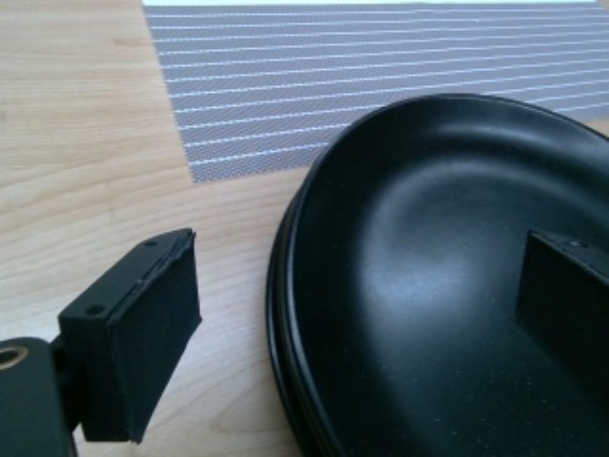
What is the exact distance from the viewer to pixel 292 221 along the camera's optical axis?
14.6 centimetres

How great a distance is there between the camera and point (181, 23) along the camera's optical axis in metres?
0.271

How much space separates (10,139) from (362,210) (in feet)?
0.552

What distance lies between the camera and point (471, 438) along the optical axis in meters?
0.147

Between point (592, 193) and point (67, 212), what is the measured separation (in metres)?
0.255

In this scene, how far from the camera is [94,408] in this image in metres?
0.069

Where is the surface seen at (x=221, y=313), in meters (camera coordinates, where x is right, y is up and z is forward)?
(-0.034, -0.035, 0.172)

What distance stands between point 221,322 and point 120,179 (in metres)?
0.085

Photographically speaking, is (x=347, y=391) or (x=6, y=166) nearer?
(x=347, y=391)

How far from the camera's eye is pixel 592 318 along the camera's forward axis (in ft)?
0.246

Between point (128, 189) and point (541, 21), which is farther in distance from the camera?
point (541, 21)

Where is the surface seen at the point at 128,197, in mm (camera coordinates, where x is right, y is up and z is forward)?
(-81, 14, 194)

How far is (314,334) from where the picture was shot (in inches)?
5.70

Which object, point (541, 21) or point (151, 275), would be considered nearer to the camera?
point (151, 275)

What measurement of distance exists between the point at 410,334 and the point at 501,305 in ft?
0.153

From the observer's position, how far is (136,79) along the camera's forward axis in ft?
0.775

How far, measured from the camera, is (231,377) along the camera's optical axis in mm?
159

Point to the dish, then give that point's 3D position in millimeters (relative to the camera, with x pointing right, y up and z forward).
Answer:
(423,252), at (53, -11, 182)
